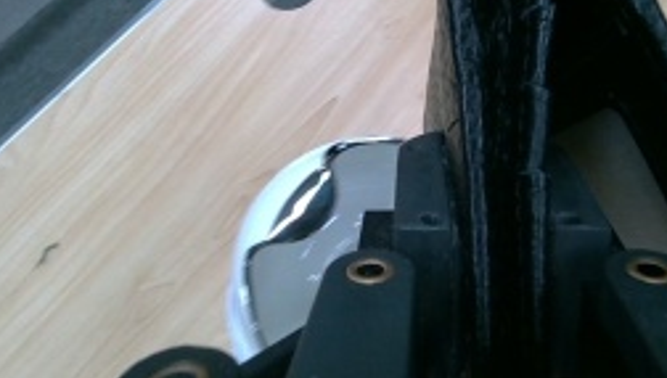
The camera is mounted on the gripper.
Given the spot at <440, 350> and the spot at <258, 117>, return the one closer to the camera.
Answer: The spot at <440, 350>.
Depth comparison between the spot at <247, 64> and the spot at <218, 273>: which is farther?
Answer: The spot at <247, 64>.
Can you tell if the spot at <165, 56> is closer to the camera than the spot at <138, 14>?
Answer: Yes.
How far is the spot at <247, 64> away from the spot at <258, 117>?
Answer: Approx. 5 centimeters.
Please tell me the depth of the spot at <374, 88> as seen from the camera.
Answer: Approx. 43 centimeters.
